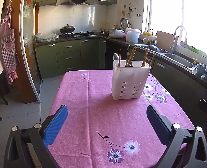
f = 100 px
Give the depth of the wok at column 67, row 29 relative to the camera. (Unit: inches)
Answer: 59.6 inches
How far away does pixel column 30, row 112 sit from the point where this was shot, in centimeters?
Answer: 104.8 centimeters
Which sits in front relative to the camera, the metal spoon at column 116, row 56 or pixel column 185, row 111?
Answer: the metal spoon at column 116, row 56
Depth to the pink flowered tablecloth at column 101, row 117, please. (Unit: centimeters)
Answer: 32.7 centimeters
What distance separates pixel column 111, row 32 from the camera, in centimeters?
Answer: 150.3 centimeters
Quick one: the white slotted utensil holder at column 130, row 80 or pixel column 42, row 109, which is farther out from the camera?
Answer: pixel column 42, row 109
